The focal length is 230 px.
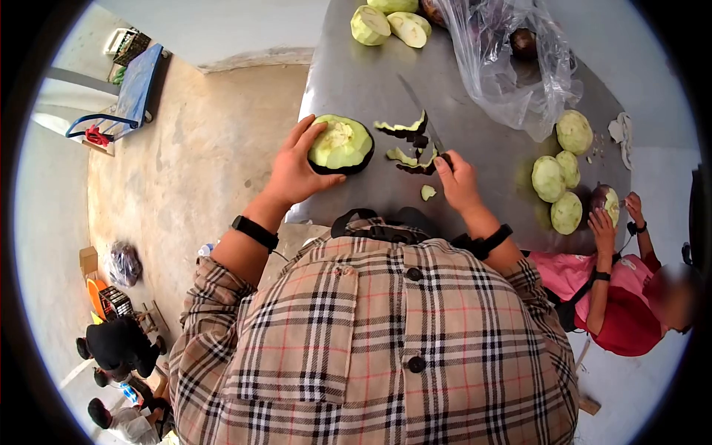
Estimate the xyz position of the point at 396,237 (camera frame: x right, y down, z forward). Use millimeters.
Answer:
(45, 20, 285)

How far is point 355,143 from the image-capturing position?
33.4 cm

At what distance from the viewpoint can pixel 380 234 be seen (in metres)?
0.285

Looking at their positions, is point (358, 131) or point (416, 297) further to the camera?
point (358, 131)

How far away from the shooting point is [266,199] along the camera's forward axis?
30.2 centimetres

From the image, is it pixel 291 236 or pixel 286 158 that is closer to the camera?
pixel 286 158

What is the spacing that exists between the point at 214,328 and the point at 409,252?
0.759 feet

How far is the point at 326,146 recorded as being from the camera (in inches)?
12.93

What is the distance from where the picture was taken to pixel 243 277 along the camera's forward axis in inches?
10.96

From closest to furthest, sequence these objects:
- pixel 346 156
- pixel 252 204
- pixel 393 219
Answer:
pixel 252 204
pixel 346 156
pixel 393 219

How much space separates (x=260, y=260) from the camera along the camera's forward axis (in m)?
0.308

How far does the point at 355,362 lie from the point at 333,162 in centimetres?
27.3

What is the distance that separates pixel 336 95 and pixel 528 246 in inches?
24.76

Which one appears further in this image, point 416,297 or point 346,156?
point 346,156

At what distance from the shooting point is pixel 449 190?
345 mm

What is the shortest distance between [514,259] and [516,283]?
0.040m

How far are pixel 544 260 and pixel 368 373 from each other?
3.374 feet

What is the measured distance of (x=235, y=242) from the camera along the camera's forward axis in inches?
10.76

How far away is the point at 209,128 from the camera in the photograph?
1.154 m

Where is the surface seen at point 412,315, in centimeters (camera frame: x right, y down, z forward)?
(3.8, 6.9, 15.5)

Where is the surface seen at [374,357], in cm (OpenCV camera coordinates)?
(0.9, 9.3, 13.6)

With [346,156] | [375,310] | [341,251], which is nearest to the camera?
[375,310]

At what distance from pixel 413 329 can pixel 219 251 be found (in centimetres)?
26.7
